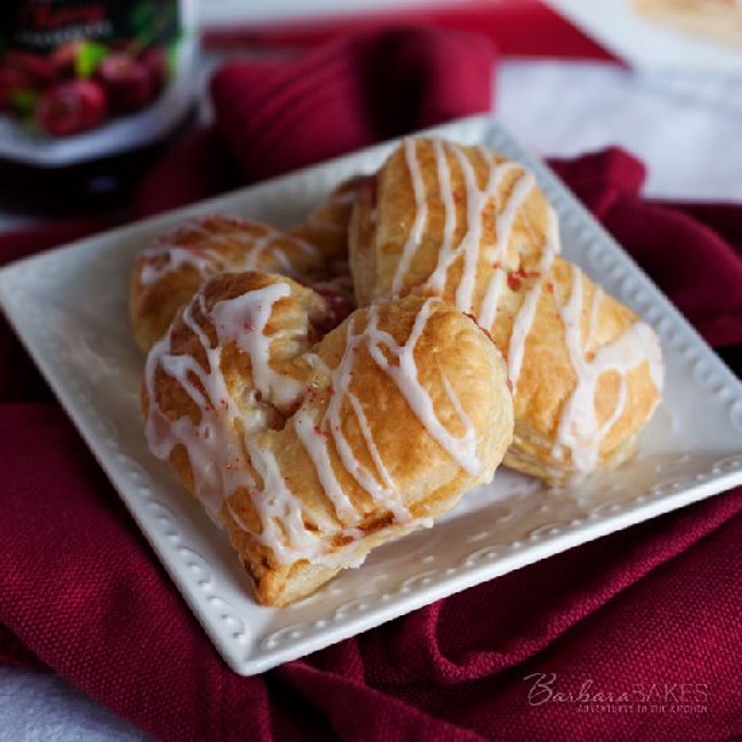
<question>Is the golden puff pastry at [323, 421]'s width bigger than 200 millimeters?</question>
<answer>no</answer>
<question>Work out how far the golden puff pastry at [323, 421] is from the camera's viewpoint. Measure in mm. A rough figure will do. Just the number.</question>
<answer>430</answer>
